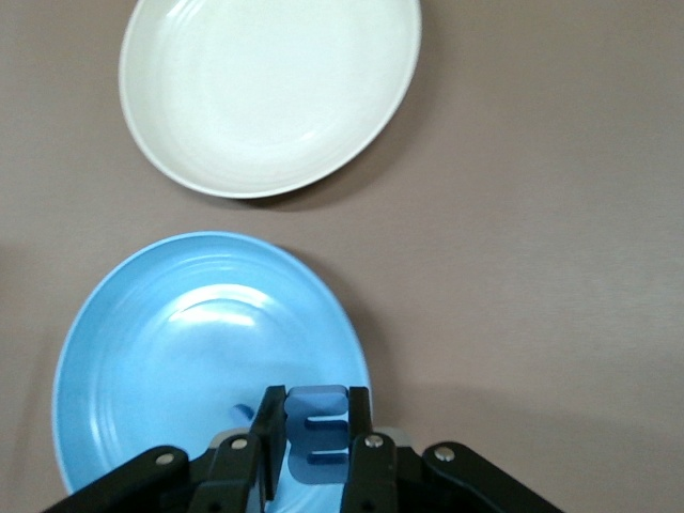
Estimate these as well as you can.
Question: From where the camera sits, does the blue plate at pixel <160, 353> lie nearer than the point at <87, 124>? Return a boolean. Write 'not visible' for anything that's not in the picture.
Answer: true

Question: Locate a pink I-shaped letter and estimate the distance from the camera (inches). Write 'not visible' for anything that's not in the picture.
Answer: not visible

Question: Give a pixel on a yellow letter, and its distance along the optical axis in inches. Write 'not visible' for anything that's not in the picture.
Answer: not visible

